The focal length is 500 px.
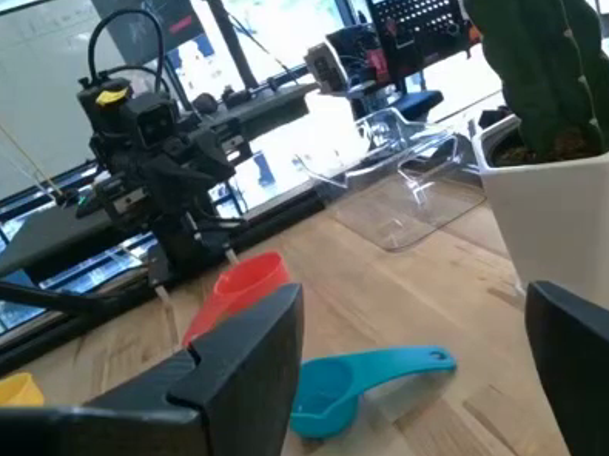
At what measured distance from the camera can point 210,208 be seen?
79.7cm

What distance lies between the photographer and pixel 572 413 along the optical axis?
0.267ft

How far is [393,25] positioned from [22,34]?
2.087 m

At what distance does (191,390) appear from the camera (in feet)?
0.207

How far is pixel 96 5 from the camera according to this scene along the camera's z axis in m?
1.340

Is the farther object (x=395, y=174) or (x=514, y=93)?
(x=395, y=174)

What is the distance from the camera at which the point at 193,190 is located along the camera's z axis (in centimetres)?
54.4

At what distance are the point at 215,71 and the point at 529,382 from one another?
134.1cm

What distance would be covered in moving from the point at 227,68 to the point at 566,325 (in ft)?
4.898

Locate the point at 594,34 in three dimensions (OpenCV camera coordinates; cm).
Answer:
(16.5, -11.1, 26.3)

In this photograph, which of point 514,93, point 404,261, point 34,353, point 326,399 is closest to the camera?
point 514,93

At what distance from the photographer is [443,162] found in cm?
70.7

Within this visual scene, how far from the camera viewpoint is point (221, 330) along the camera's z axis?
81 mm

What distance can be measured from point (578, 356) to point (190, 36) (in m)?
1.260

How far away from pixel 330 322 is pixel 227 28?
1130 mm

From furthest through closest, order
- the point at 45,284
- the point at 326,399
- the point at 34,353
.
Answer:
the point at 45,284
the point at 34,353
the point at 326,399

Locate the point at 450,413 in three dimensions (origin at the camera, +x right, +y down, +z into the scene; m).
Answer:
(0.097, 0.123, 0.322)

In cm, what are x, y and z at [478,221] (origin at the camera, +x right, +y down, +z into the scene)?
(19.7, -0.8, 54.3)

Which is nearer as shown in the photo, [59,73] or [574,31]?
[574,31]

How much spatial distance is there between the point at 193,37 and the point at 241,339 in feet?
4.083

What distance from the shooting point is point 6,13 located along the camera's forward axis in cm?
296.6

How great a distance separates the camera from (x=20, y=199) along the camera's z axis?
127.25 inches

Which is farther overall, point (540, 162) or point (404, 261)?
point (404, 261)
